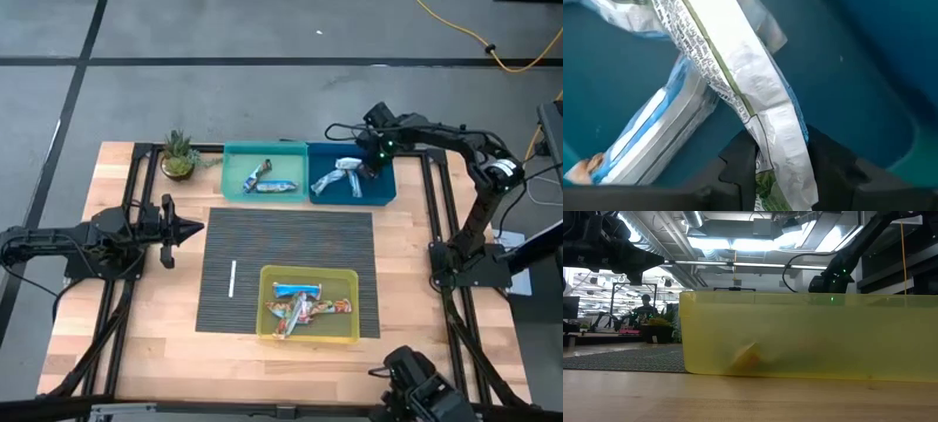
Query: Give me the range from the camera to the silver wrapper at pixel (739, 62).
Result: around 8.2 centimeters
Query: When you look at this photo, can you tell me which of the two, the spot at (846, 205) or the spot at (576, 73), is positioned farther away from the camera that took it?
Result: the spot at (576, 73)
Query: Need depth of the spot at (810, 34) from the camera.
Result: around 12.6 centimeters
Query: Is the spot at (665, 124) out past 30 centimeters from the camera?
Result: nope
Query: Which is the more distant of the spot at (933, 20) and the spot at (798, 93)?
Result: the spot at (798, 93)
